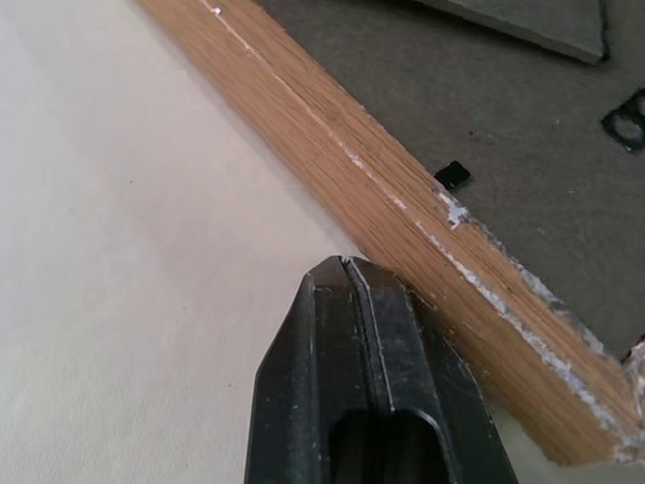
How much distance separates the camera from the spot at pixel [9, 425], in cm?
8.9
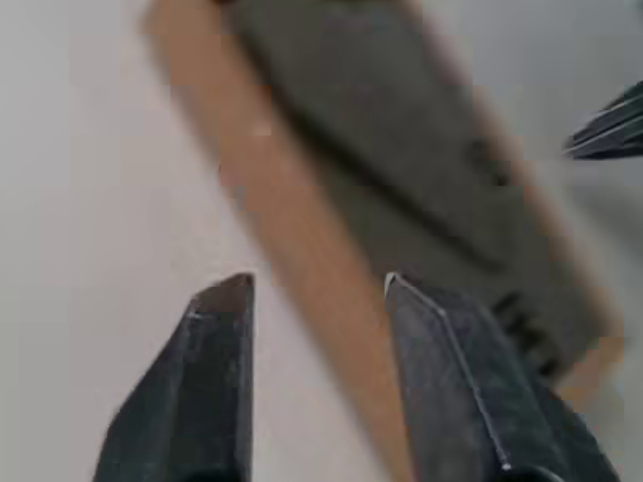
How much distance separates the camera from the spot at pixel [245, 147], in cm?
19.2
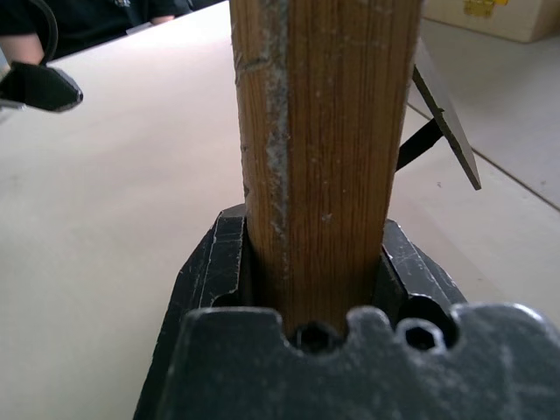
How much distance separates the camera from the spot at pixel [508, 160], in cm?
23.2
